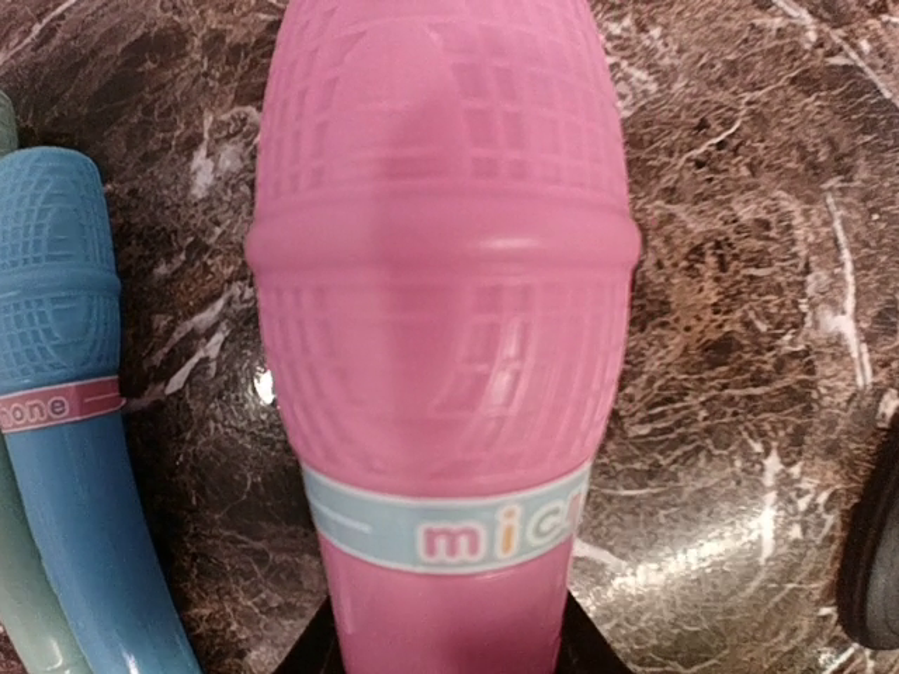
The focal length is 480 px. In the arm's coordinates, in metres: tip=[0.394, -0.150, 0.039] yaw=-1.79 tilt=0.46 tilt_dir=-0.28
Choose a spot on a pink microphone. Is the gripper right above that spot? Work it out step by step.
Pink microphone: pixel (444, 242)
Going straight down, the gripper lands at: (445, 543)
Offset right in the picture ≈ -0.001 m
Offset up in the picture ≈ 0.060 m
Picture right, in the arm's axes = (cos(yaw), sin(yaw)) = (cos(-1.79), sin(-1.79)) = (-0.217, -0.976)
Picture up, in the arm's axes = (-sin(yaw), cos(yaw)) = (0.976, -0.217)
Move = offset right · picture right + offset up · picture up = -0.001 · (-0.217, -0.976) + 0.060 · (0.976, -0.217) = (0.059, -0.012) m
Goal = tip + move = (0.394, -0.150) + (0.059, -0.012) = (0.453, -0.162) m
Distance to move = √(0.059² + (-0.012)²) = 0.060 m
Lined up (within 0.02 m)? 0.060 ≥ 0.02, so no
